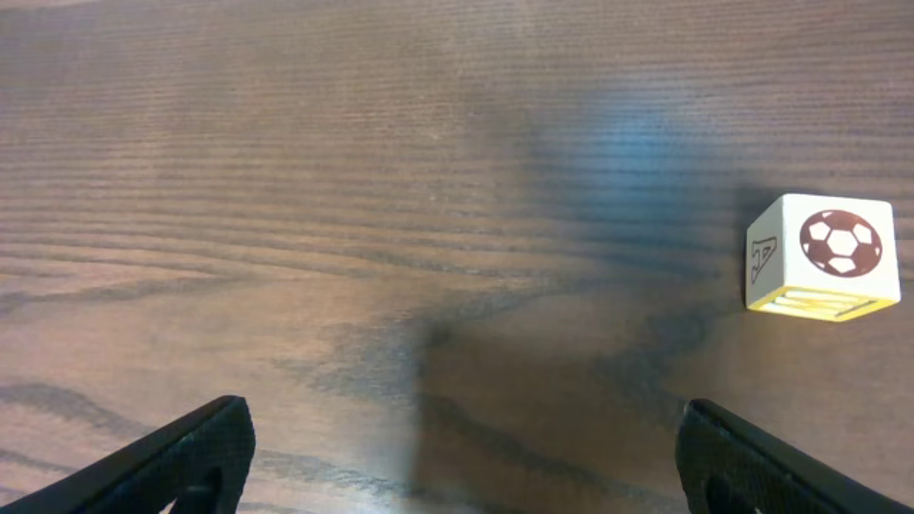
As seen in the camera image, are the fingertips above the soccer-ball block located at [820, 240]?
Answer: no
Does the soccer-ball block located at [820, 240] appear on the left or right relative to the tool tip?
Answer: right
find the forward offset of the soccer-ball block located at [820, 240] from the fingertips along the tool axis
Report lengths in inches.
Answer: 2.1
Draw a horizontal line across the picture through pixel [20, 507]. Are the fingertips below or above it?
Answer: above
